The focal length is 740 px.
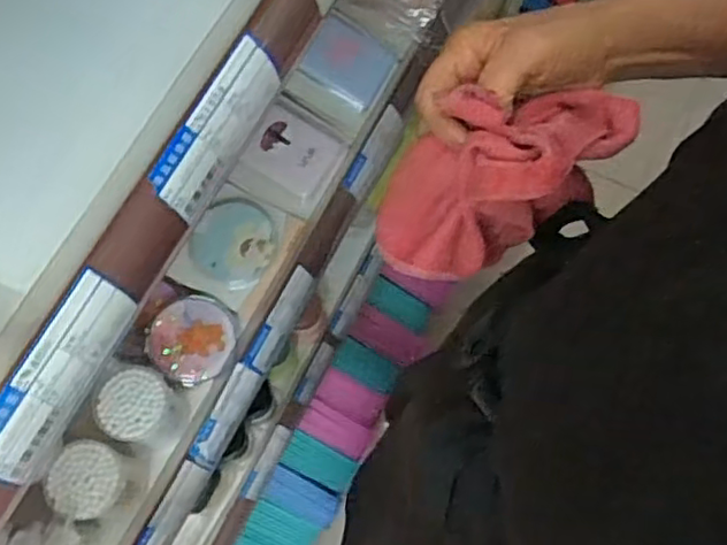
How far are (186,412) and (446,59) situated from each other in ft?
1.102

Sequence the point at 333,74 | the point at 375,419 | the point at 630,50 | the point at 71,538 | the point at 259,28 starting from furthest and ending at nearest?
the point at 375,419, the point at 333,74, the point at 71,538, the point at 630,50, the point at 259,28

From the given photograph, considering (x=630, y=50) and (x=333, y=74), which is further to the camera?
(x=333, y=74)

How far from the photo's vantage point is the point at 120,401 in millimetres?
522

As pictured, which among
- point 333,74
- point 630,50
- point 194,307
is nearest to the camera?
point 630,50

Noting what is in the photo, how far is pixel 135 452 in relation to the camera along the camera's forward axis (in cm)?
55.5

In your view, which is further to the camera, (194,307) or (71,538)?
(194,307)

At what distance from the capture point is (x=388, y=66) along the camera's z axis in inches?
26.65

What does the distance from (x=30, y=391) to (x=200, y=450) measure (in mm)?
293

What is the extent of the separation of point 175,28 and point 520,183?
236 millimetres

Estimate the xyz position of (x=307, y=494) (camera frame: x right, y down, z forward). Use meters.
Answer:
(-0.078, 0.313, 1.044)

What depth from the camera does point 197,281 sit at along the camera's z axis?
0.600 m

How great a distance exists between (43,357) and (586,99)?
30.5cm

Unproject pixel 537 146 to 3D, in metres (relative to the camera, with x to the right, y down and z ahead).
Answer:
(0.087, -0.063, 0.371)

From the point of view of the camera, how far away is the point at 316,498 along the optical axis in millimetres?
1048

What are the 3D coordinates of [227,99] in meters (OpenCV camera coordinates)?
(-0.064, -0.082, 0.351)

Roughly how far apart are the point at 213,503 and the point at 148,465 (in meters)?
0.291

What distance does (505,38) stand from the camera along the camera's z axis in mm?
396

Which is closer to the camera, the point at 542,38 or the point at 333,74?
the point at 542,38

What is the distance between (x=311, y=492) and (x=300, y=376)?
9.76 inches

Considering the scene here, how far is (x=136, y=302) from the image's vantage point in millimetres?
336

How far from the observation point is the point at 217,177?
0.357 meters

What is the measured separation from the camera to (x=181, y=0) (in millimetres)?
440
